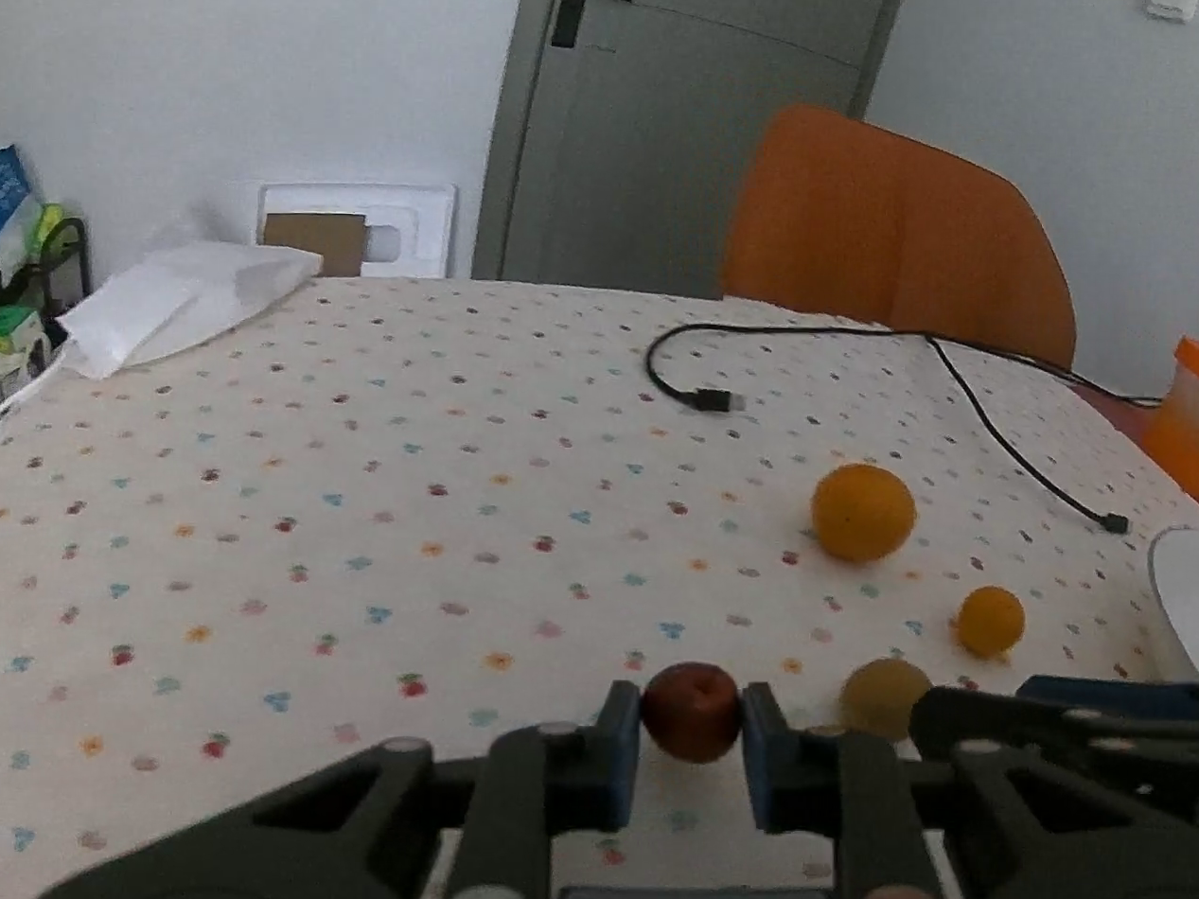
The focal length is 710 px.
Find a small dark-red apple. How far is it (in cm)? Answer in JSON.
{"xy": [691, 712], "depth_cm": 14.5}
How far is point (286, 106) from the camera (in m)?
1.12
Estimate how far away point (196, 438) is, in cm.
22.4
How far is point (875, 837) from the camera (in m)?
0.07
